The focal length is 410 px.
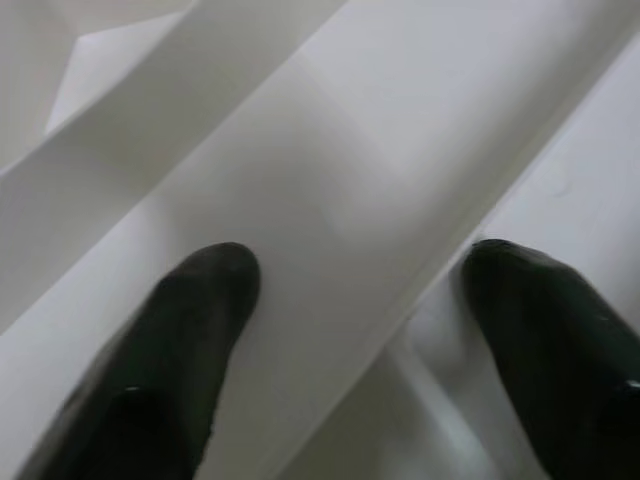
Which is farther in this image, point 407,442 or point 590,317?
point 407,442

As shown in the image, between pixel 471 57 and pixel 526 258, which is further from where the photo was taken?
pixel 471 57

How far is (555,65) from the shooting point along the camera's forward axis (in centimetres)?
11.7

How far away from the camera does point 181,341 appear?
2.49 inches

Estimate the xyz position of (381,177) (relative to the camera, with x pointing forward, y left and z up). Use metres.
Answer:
(0.115, -0.015, 0.017)

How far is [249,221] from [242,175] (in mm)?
15

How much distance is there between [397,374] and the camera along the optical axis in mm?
92

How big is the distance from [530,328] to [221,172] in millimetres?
89

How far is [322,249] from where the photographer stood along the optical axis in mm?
110

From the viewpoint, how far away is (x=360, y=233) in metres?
0.11

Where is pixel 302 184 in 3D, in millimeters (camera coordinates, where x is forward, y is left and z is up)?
(117, 7, 15)

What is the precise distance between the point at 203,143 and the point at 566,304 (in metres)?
0.10

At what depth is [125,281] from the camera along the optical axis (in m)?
0.11

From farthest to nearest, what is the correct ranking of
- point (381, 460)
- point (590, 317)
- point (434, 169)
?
point (434, 169), point (381, 460), point (590, 317)

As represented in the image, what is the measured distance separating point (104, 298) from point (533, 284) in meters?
0.11

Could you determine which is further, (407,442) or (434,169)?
(434,169)

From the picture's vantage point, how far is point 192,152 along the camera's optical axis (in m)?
0.12

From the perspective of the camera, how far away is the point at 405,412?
0.297 feet

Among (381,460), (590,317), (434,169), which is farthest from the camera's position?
(434,169)

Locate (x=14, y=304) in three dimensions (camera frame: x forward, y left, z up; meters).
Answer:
(0.111, 0.086, -0.019)

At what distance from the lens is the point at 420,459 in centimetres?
8.8

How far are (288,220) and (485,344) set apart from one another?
0.193 feet
